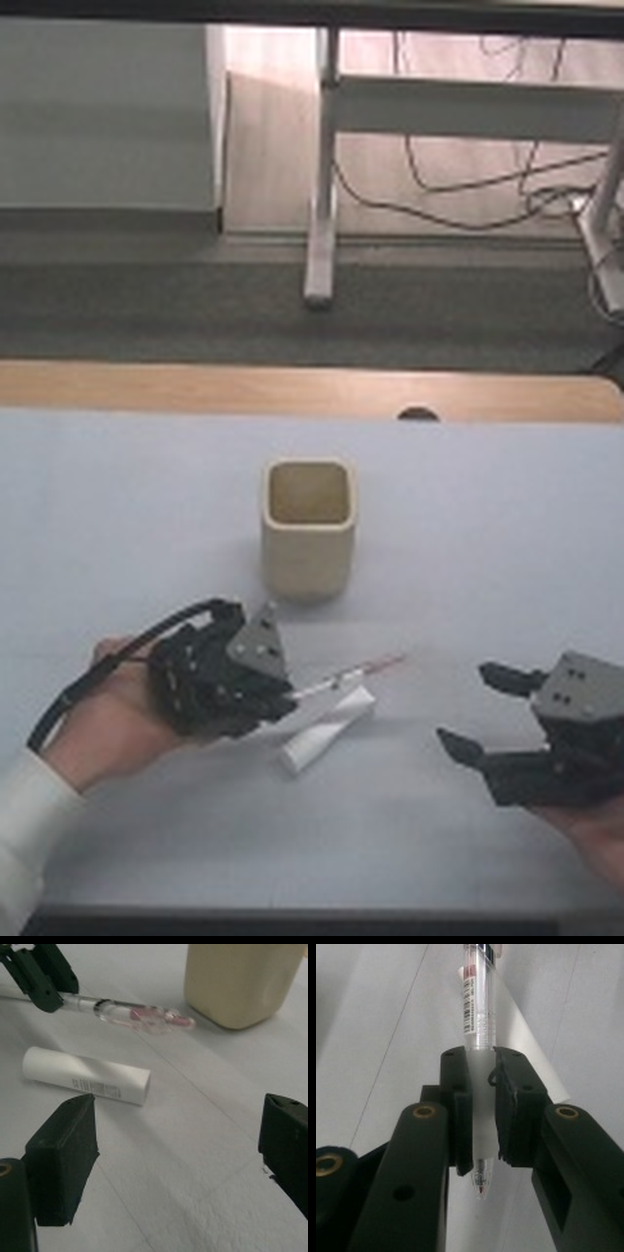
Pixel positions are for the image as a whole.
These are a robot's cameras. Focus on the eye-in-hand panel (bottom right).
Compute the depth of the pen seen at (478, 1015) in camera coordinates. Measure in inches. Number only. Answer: 3.7
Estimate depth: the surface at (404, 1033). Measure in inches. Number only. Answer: 6.5
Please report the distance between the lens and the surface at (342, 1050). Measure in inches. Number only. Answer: 6.4
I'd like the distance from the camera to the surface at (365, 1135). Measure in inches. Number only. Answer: 6.0
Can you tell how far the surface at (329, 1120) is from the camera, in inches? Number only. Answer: 6.1
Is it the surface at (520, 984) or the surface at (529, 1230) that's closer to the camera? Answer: surface at (529, 1230)
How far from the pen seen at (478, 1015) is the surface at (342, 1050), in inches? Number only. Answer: 4.1
